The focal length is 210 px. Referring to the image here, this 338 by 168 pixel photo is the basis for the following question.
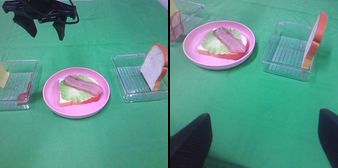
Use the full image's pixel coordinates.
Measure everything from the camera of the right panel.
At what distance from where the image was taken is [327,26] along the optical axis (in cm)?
59.1

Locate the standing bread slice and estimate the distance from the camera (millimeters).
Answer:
[315,38], 414 millimeters

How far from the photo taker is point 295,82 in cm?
45.8

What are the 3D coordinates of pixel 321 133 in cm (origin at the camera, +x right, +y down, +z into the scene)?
(3.7, 2.7, 11.6)

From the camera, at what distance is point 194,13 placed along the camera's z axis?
2.083 feet

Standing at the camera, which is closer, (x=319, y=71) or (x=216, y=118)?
(x=216, y=118)

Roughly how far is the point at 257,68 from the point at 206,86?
12.1 centimetres

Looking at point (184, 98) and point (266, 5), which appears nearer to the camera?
point (184, 98)

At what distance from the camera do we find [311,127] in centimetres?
39.4

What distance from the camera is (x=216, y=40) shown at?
531 mm

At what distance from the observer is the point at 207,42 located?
52.7 cm

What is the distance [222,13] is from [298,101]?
37.7 cm

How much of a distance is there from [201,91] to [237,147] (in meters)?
0.145

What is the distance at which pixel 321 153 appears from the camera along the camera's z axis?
1.192 ft

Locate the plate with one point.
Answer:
(192, 59)

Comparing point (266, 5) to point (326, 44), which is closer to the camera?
point (326, 44)

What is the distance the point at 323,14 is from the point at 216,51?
0.252 meters

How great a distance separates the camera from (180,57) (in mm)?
519

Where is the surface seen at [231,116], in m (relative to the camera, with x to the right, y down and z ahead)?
(-0.042, 0.063, 0.409)
